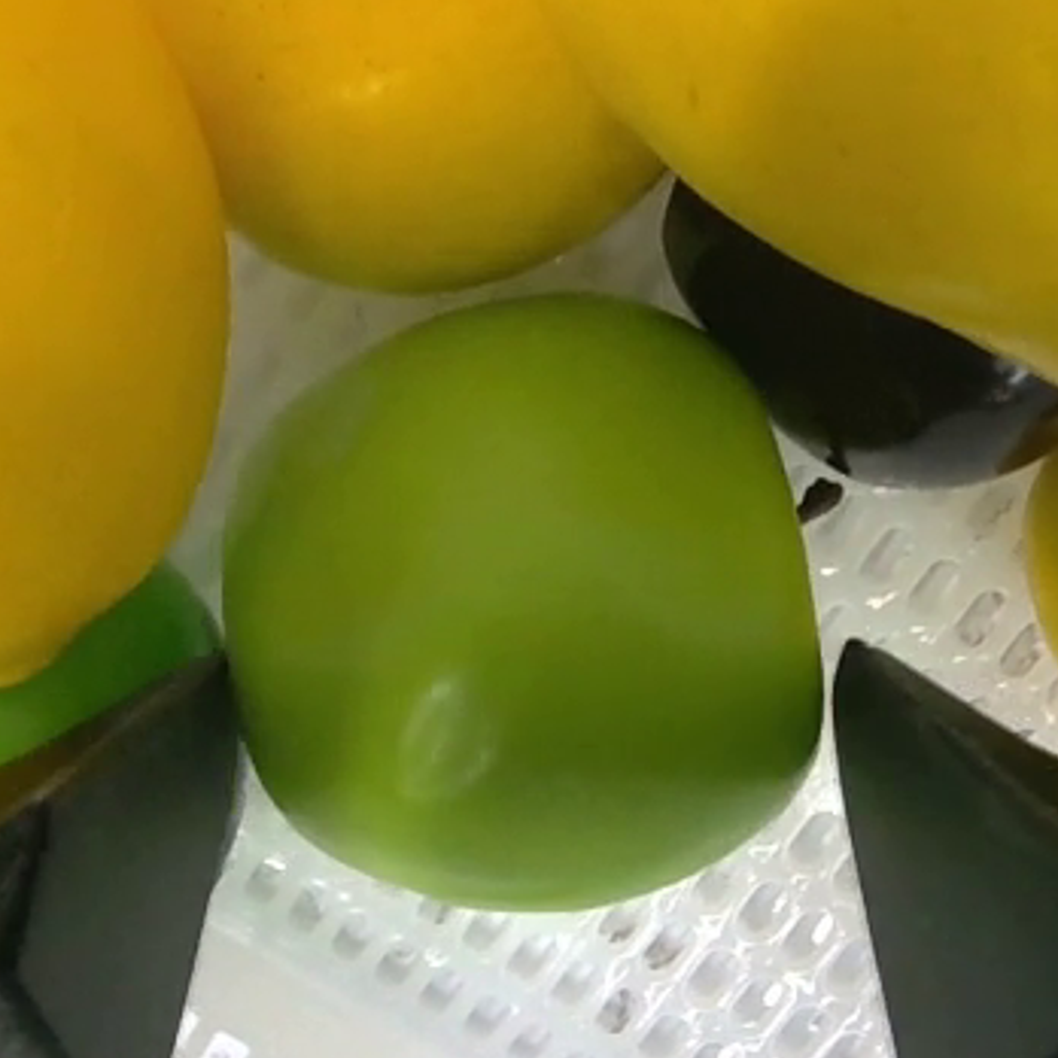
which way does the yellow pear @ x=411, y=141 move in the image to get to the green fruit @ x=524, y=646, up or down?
down
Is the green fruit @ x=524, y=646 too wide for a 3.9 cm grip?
yes
